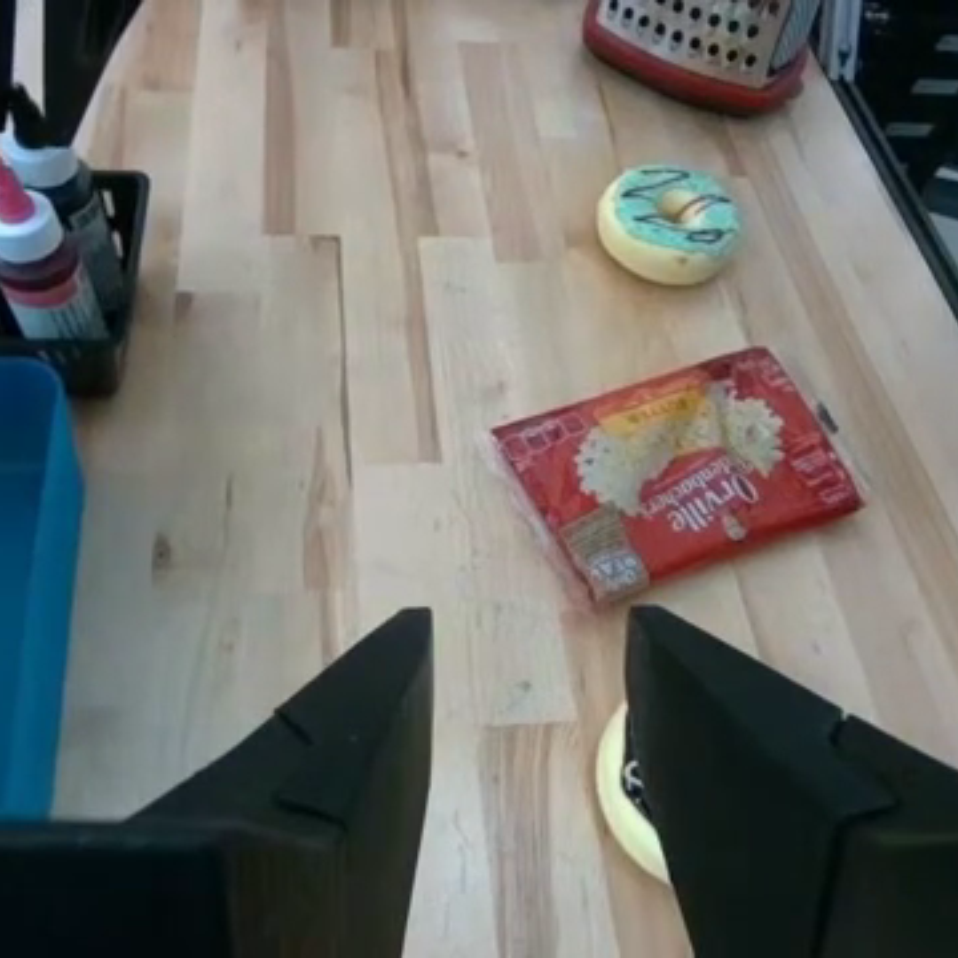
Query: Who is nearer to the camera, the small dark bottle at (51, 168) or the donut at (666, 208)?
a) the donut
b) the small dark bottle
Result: b
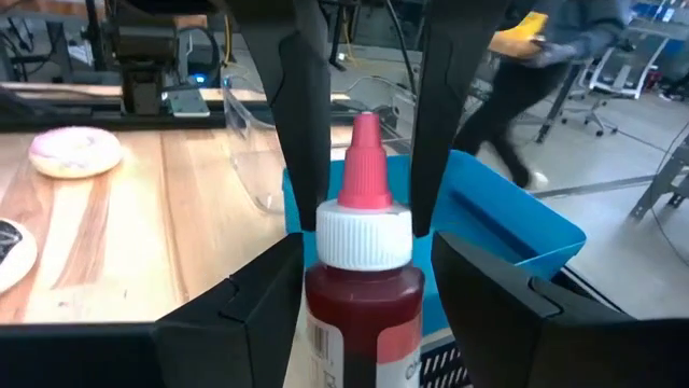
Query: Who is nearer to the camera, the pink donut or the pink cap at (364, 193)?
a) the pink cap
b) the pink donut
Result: a
